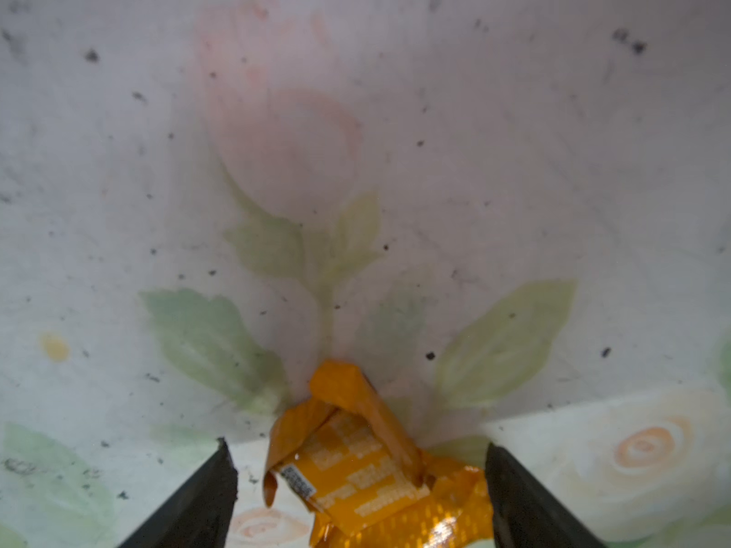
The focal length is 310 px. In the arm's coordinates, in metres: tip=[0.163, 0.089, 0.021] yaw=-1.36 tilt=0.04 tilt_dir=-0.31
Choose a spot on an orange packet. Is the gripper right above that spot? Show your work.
Orange packet: at (357, 469)
Where the gripper would land: (356, 466)
Error right in the image ≈ 0.000 m
Error up in the image ≈ 0.000 m
Image right, in the arm's axes = (cos(yaw), sin(yaw)) = (cos(-1.36), sin(-1.36)) = (0.209, -0.978)
Image up, in the arm's axes = (-sin(yaw), cos(yaw)) = (0.978, 0.209)
Move = error right × image right + error up × image up = 0.000 × (0.209, -0.978) + 0.000 × (0.978, 0.209) = (0.000, 0.000) m
Target = tip + move = (0.163, 0.089) + (0.000, 0.000) = (0.163, 0.089) m
Distance to move = √(0.000² + 0.000²) = 0.000 m
Lined up (within 0.02 m)? 0.000 < 0.02, so yes
